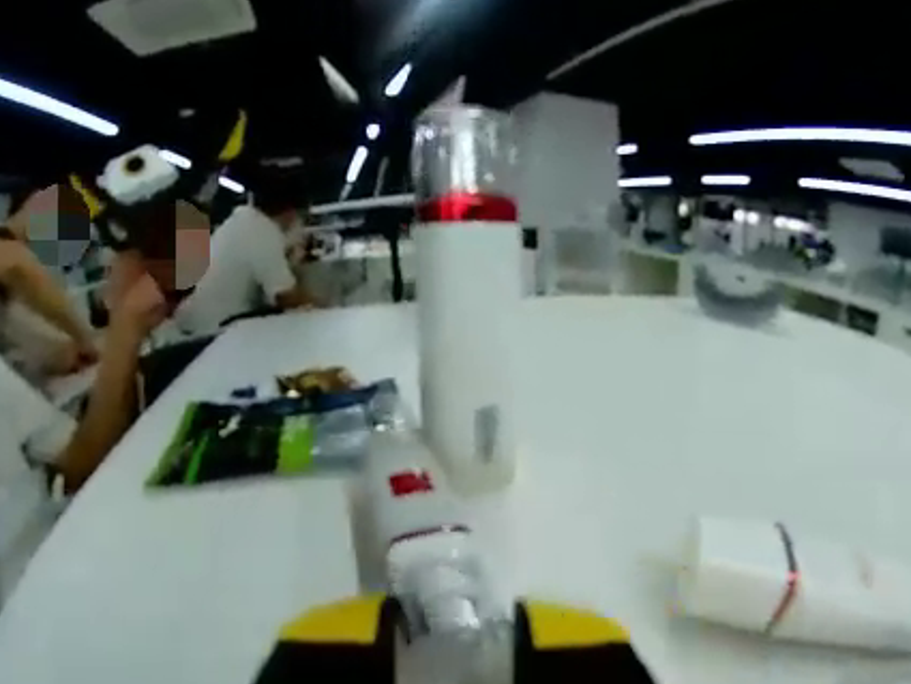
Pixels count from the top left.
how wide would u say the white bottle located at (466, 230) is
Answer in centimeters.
~4.0 cm
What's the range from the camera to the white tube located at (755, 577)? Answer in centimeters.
~10.0 cm
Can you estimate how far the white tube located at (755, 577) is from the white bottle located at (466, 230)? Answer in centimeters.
~15.1 cm
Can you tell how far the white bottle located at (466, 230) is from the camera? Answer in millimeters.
~158 mm
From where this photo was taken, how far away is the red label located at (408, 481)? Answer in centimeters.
~15.7 cm
